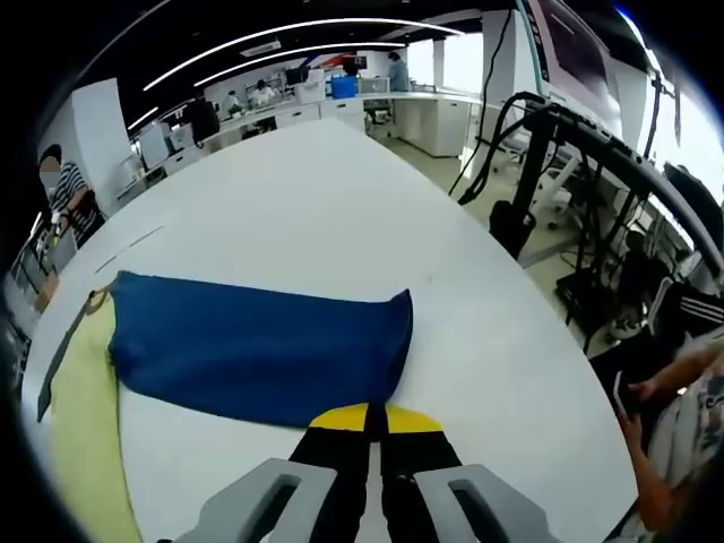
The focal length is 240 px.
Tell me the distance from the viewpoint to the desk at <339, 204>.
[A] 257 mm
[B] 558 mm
A
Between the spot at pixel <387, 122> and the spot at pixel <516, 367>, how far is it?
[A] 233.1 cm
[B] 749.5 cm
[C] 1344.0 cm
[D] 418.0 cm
D
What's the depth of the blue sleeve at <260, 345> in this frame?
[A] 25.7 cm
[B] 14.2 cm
B
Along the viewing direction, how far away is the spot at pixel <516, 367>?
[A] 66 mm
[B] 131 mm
B
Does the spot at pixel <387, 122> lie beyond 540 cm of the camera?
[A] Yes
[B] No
B
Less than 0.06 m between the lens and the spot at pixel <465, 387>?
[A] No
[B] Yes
A
